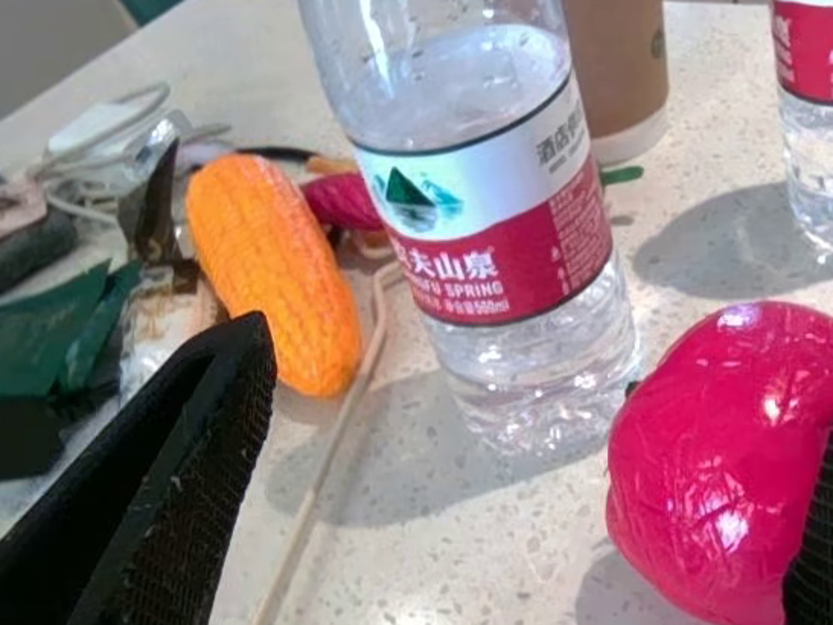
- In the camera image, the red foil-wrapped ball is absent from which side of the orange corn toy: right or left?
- left
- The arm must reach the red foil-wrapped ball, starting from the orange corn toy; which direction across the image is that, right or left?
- right
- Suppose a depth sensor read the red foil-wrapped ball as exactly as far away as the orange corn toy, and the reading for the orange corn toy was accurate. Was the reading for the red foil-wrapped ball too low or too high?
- too high
